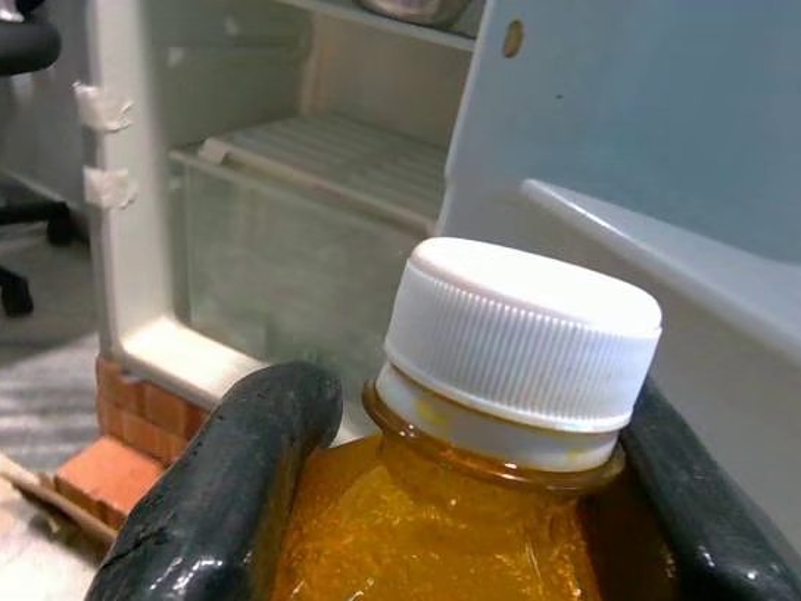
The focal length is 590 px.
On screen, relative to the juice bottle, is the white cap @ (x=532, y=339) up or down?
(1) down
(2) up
(2) up
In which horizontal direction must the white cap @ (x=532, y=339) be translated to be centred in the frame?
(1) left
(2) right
(1) left
